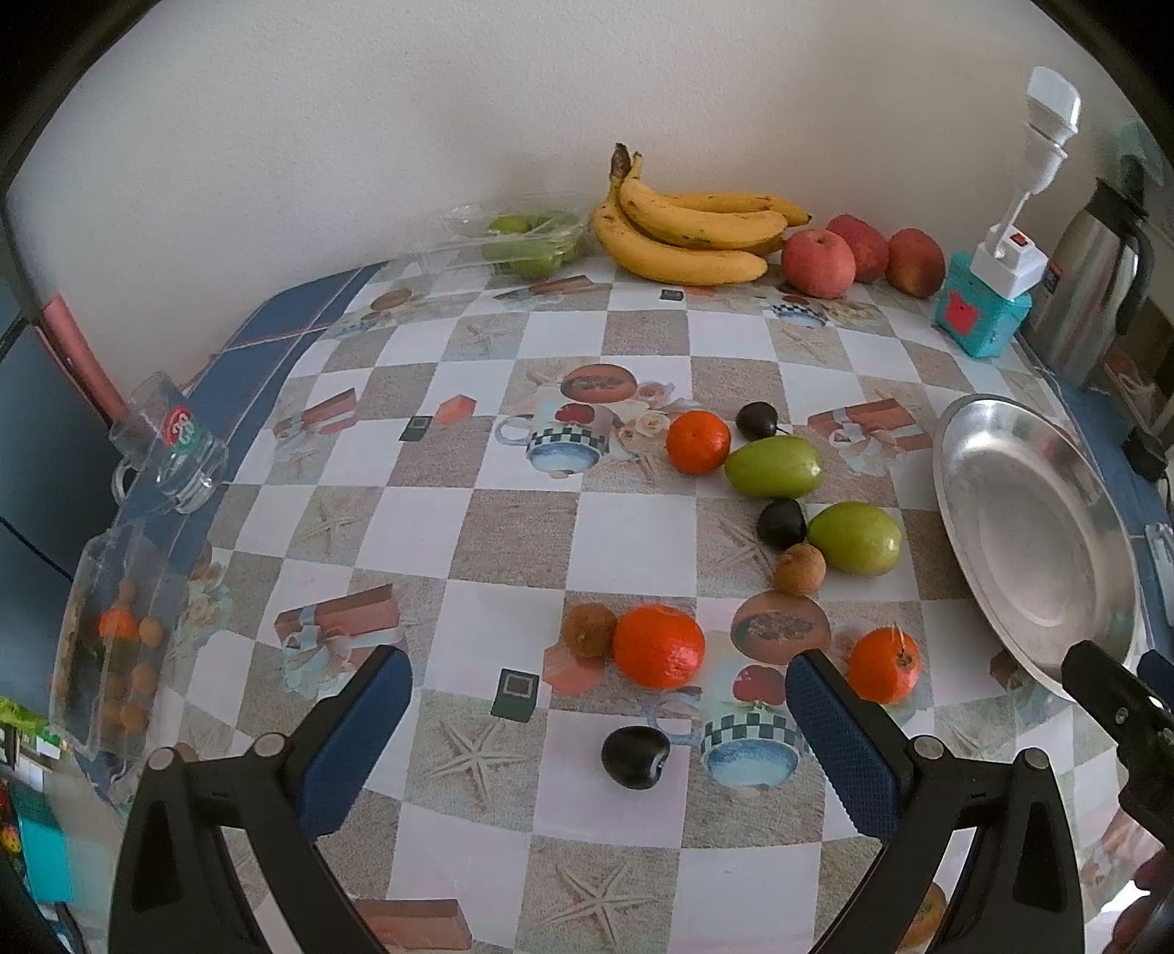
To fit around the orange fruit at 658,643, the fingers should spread 39 millimetres.
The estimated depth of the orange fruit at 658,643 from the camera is 177 millimetres.
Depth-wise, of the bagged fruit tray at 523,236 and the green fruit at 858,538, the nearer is the green fruit.
